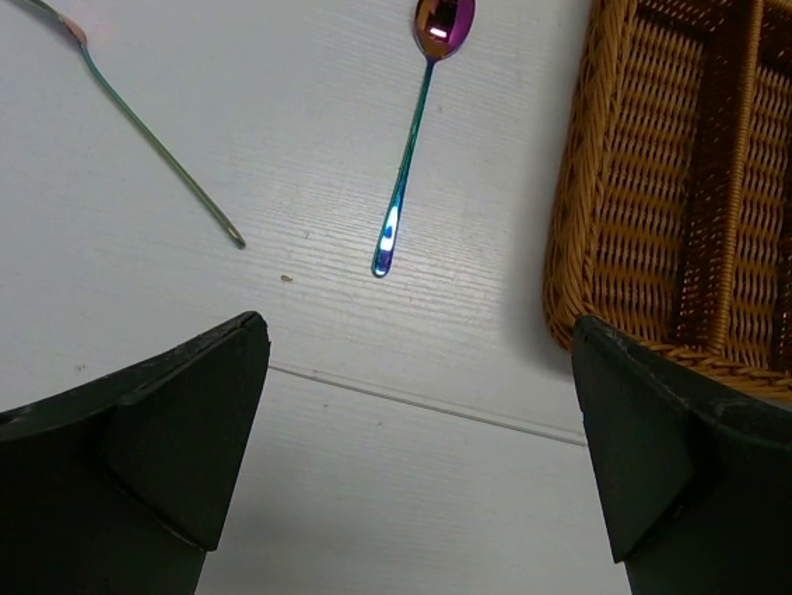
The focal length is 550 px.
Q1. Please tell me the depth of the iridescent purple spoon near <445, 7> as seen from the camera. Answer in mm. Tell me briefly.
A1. Close to 368 millimeters.

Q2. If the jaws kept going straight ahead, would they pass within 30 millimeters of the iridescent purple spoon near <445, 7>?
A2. Nope.

